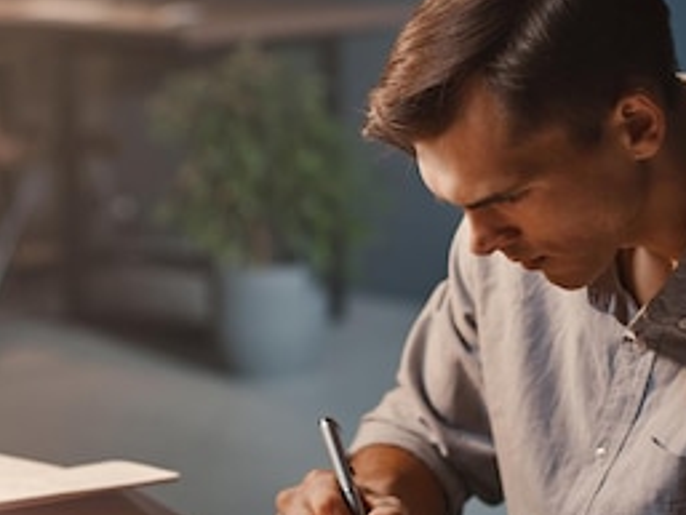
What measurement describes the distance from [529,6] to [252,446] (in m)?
3.58

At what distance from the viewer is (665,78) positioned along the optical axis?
1.94m

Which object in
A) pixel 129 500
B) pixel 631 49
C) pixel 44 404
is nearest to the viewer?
pixel 631 49

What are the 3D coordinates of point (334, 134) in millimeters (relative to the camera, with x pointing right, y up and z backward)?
(-21, 328, -6202)

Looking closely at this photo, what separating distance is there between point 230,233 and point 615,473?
4161 millimetres

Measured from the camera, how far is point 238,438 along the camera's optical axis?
5.46 meters

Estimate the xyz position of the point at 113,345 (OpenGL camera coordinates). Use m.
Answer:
(-0.65, -0.25, -6.56)

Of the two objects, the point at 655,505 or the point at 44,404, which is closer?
the point at 655,505

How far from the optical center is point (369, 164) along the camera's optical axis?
6.45 meters

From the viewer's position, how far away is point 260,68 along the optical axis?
20.3 ft

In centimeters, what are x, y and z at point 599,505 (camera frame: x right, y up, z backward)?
(23, -22, -205)

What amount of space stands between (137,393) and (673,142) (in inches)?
161

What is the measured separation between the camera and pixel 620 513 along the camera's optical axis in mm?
2034

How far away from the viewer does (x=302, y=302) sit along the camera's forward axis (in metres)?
6.16

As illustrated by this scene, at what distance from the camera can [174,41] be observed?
6.48 meters

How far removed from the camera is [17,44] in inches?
299

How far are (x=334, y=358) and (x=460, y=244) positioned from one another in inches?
163

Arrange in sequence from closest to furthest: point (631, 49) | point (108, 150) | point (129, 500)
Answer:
point (631, 49), point (129, 500), point (108, 150)

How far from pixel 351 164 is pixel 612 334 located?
167 inches

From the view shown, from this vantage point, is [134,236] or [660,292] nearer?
[660,292]

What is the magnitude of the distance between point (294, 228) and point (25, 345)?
0.92 meters

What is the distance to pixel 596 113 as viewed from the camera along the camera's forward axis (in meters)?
1.89

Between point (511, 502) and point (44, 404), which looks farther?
point (44, 404)
